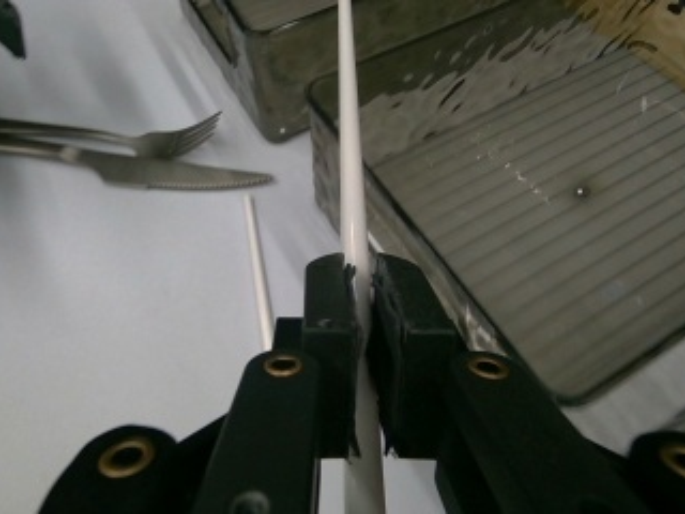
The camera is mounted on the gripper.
distance camera to the stick at pixel (352, 161) ... 0.104 meters.
line length the stick at pixel (352, 161) to the spot at (598, 367) ... 0.172 meters.
sensor-to-spot at (416, 200) distance ... 0.257 meters.
deeper of the spot at (120, 118) and the spot at (501, 249) ... The spot at (120, 118).
the spot at (525, 350) distance from lens ... 0.216 meters.
depth to the spot at (636, 127) ... 0.286 meters.
3D dist the spot at (626, 427) to the spot at (525, 350) ... 0.049 meters.
depth to the spot at (626, 427) ... 0.204 meters.
